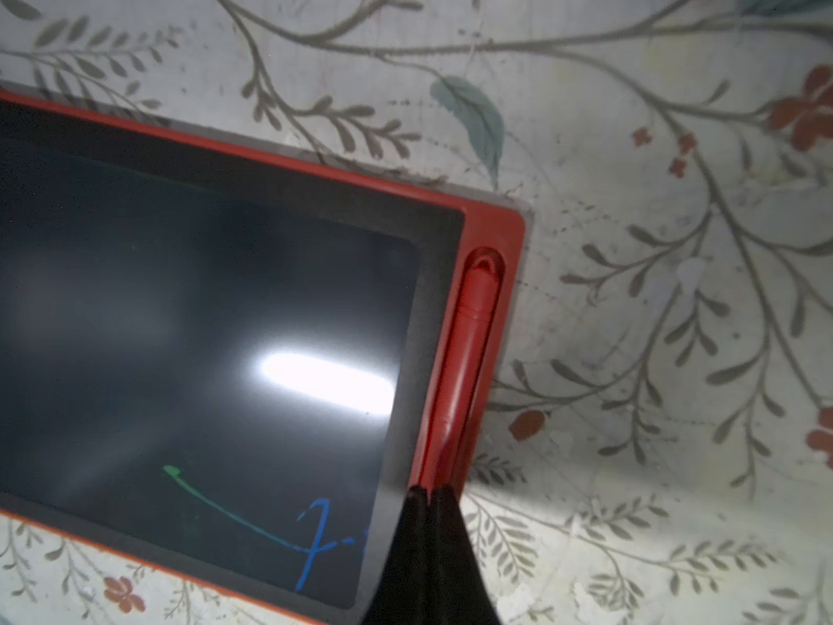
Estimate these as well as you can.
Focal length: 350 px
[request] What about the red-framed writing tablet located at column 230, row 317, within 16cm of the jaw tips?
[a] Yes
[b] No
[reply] [a]
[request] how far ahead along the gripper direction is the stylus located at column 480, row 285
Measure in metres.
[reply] 0.018m
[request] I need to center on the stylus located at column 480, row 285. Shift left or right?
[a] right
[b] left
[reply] [a]
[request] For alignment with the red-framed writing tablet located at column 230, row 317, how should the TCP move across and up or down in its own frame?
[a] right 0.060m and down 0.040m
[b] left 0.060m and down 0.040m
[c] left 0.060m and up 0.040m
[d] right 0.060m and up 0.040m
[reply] [c]
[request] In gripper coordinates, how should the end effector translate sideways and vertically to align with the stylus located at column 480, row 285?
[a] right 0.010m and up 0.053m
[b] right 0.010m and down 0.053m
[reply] [a]
